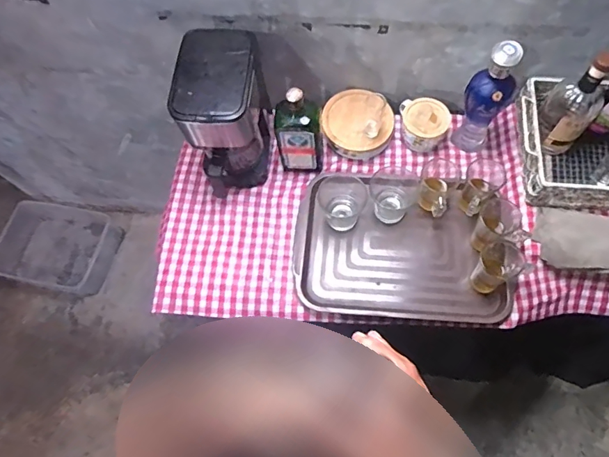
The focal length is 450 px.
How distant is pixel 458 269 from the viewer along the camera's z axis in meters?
0.871

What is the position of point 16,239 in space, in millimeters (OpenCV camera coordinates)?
(-1022, 41, 1660)

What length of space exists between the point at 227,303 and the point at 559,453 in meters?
1.131

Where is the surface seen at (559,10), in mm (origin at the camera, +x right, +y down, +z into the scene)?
(437, -373, 736)

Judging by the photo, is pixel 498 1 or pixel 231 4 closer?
pixel 498 1

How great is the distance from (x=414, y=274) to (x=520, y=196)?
0.854 ft

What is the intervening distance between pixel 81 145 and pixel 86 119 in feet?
0.410

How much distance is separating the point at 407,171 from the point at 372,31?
289 millimetres

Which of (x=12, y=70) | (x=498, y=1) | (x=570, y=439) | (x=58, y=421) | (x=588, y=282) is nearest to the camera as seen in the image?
(x=498, y=1)

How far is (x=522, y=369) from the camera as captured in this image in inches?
53.92

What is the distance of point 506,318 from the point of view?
80.0 cm

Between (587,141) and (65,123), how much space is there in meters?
1.300

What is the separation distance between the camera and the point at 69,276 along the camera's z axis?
166.1cm

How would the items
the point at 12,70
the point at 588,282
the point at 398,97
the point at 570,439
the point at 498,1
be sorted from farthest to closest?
the point at 570,439, the point at 12,70, the point at 398,97, the point at 588,282, the point at 498,1

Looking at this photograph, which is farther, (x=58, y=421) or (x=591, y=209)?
(x=58, y=421)

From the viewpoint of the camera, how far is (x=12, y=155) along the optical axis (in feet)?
4.743

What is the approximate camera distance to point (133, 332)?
4.980ft

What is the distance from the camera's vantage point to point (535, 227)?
32.60 inches

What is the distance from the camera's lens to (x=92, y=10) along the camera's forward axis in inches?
33.61

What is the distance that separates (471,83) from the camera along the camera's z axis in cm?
81.8

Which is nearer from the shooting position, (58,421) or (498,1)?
(498,1)

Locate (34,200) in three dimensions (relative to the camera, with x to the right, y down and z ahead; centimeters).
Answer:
(-96.0, -10.1, 166.0)

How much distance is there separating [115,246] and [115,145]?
0.473 metres
